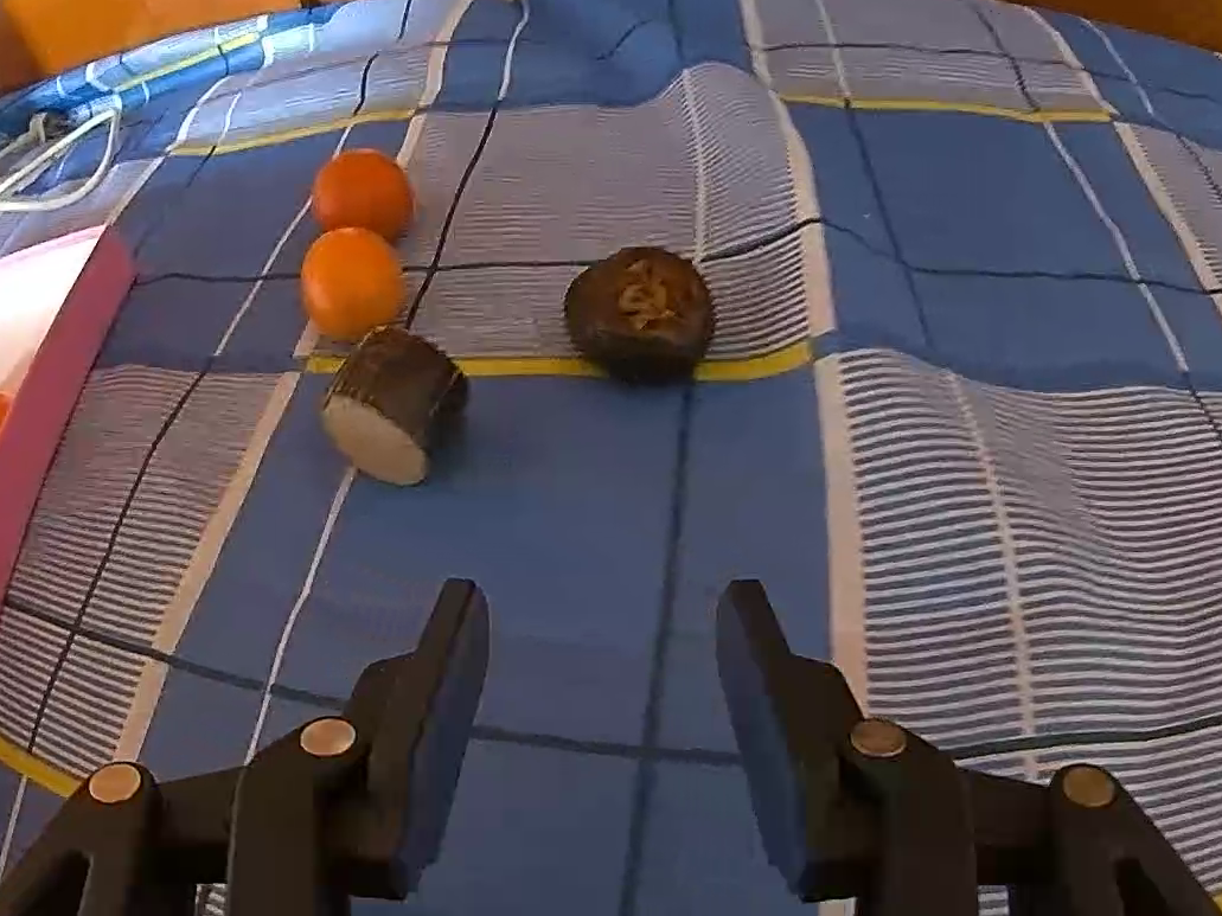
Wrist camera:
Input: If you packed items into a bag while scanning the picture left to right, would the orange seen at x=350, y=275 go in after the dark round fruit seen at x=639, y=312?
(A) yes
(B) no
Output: (B)
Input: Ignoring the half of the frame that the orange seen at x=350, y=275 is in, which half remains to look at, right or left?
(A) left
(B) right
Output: (B)
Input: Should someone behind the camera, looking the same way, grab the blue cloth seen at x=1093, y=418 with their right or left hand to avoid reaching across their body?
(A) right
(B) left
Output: (A)
